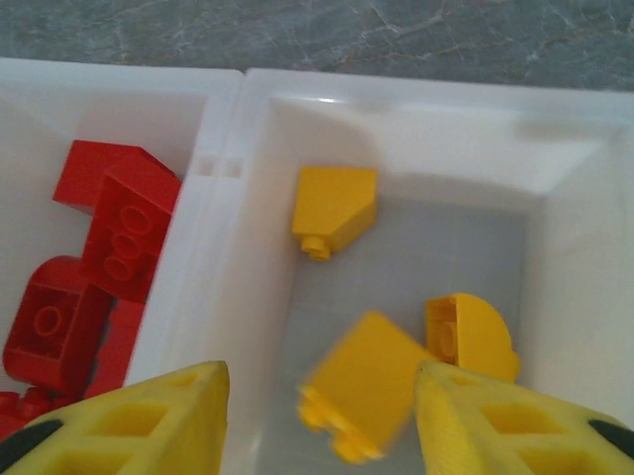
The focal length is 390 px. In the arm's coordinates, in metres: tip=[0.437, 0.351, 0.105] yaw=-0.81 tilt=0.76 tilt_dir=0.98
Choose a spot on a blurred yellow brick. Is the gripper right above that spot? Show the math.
Blurred yellow brick: at (362, 396)
Going straight down, the gripper lands at: (346, 371)
Error right in the picture ≈ 0.005 m
Error up in the picture ≈ -0.009 m
Picture right, in the arm's axes = (cos(yaw), sin(yaw)) = (cos(-0.81), sin(-0.81)) = (0.689, -0.724)
Picture up, in the arm's axes = (-sin(yaw), cos(yaw)) = (0.724, 0.689)
Move = error right × picture right + error up × picture up = 0.005 × (0.689, -0.724) + (-0.009) × (0.724, 0.689) = (-0.003, -0.010) m
New position = tip + move = (0.437, 0.351) + (-0.003, -0.010) = (0.434, 0.341) m
Length of the move = √((-0.003)² + (-0.010)²) = 0.010 m
Lined up (within 0.02 m)? 0.010 < 0.02, so yes
